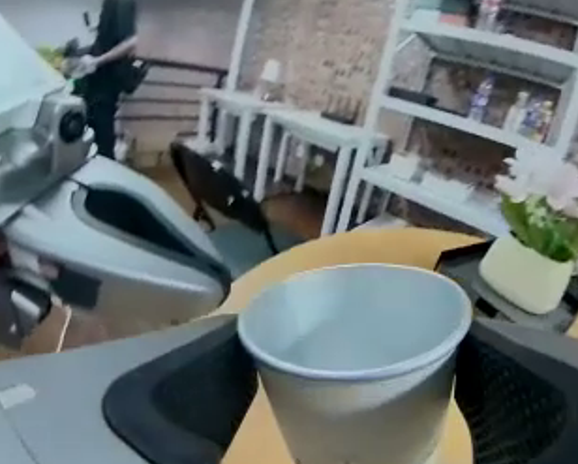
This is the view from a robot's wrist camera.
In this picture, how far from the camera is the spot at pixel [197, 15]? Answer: About 342.9 centimeters
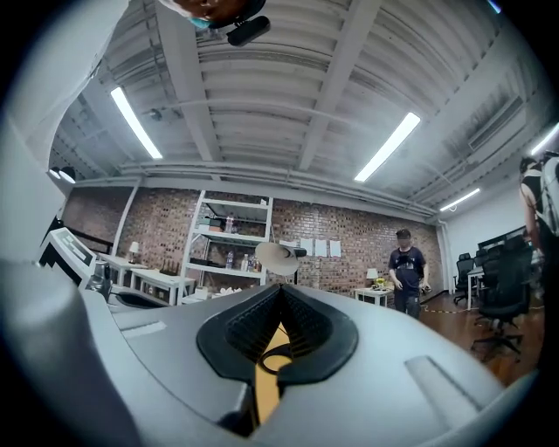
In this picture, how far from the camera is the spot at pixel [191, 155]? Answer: About 219.6 centimeters
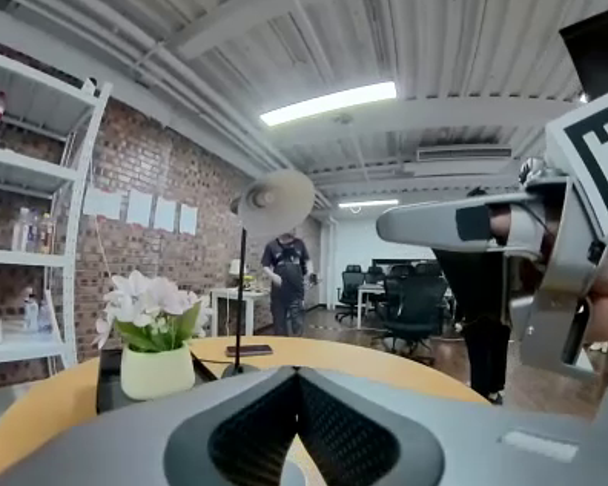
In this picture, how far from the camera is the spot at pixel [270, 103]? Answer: About 252.1 centimeters
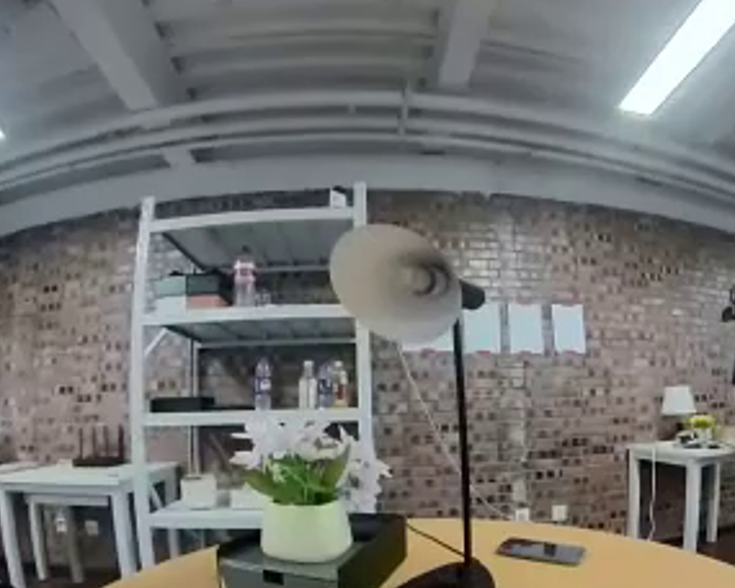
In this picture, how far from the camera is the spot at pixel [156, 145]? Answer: About 218.5 centimeters
